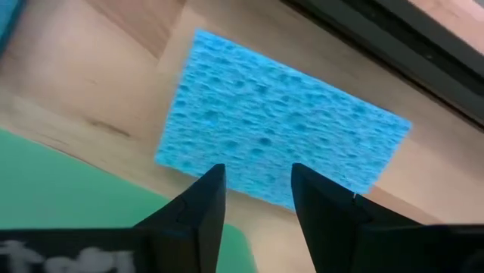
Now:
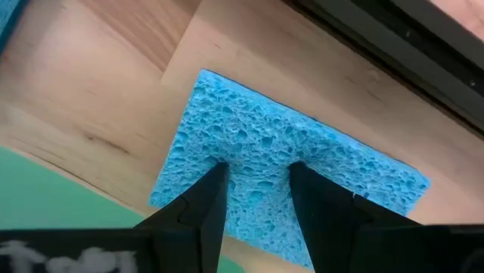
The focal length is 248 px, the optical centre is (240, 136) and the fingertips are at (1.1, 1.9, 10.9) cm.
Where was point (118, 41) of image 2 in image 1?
[115, 33]
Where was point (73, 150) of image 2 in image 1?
[78, 136]
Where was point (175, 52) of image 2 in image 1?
[169, 40]
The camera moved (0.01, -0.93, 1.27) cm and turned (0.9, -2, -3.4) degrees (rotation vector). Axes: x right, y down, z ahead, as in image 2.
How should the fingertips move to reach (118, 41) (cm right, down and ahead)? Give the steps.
Same point in image 1: (115, 33)
Lens distortion: small
Corrected for the turn = (115, 33) rotated by (-0.9, 2, 3.4) degrees = (132, 32)
Parallax in x = 132 − 118 = 14 px
Pixels from centre = 132 − 240 = -108 px
Depth = (focal length × move right − pixels from centre × move ahead) / parallax = (248 × 0.01 − (-108) × 1.27) / 14 = (2.48 − (-137.16)) / 14 = 139.64 / 14 = 10.0 cm
Right of the camera ≈ -5.0 cm
Down from the camera ≈ -3.9 cm
From the fingertips = (right, down, depth) − fingertips = (-5.0, -3.9, 10.0) − (1.1, 1.9, 10.9) = (-6.1, -5.8, -0.9) cm
Would closing now pinch that exact spot? no
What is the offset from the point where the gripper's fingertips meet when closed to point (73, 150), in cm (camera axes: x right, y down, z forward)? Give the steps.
Same point in image 1: (78, 136)
Lens distortion: small
Corrected for the turn = (78, 136) rotated by (-0.9, 2, 3.4) degrees = (90, 131)
Parallax in y = 131 − 150 = -19 px
Pixels from centre = 131 − 136 = -5 px
Depth = (focal length × move down − pixels from centre × move ahead) / parallax = (248 × (-0.93) − (-5) × 1.27) / (-19) = (-230.64 − (-6.35)) / (-19) = -224.29 / (-19) = 11.8 cm
Right of the camera ≈ -8.1 cm
Down from the camera ≈ 0.7 cm
From the fingertips = (right, down, depth) − fingertips = (-8.1, 0.7, 11.8) − (1.1, 1.9, 10.9) = (-9.2, -1.2, 0.9) cm
Would closing now pinch that exact spot? no
